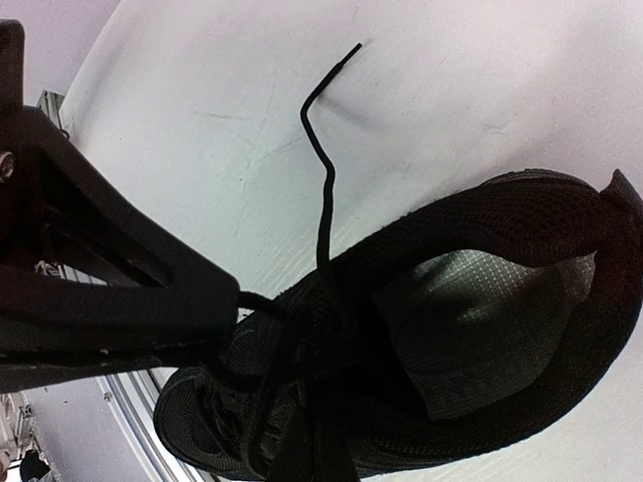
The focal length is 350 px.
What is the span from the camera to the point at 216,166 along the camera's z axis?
245mm

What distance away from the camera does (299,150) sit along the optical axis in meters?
0.211

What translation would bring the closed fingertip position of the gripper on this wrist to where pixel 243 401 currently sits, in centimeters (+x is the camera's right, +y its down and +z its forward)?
(-3.1, 1.4, 3.5)

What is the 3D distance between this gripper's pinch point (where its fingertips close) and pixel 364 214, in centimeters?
12.0

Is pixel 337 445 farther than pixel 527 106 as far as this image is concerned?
No

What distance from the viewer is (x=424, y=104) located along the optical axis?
0.175 meters

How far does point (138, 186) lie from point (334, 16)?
8.83 inches

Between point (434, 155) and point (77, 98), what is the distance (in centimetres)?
48.9

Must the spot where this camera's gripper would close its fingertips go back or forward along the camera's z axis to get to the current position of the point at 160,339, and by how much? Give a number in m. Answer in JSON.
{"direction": "back", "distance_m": 0.034}

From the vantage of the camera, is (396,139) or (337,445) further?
(396,139)

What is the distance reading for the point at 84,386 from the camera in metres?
0.334

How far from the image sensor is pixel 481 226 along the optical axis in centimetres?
7.0

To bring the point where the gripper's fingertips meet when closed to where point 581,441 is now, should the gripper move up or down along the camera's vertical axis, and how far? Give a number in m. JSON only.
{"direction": "down", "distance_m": 0.056}

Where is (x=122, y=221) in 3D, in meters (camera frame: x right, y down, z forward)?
(-0.042, -0.004, 0.068)

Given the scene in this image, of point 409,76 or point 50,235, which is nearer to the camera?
point 50,235

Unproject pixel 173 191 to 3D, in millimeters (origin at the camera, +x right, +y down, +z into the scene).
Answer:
(-116, -41, 267)

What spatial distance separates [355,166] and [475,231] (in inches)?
5.07

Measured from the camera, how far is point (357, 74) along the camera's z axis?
19.4cm

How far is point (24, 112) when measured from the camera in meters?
0.063

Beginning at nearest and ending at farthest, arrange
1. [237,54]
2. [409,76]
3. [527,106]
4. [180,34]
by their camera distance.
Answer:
[527,106] < [409,76] < [237,54] < [180,34]

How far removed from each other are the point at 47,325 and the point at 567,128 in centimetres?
21.0

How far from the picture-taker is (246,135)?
0.232 meters

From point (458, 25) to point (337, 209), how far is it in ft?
0.441

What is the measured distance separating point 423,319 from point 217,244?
0.160 metres

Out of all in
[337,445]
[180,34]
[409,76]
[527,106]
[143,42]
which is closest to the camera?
[337,445]

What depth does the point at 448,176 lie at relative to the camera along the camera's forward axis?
0.554 feet

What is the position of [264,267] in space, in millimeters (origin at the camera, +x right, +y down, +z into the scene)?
(-32, 17, 221)
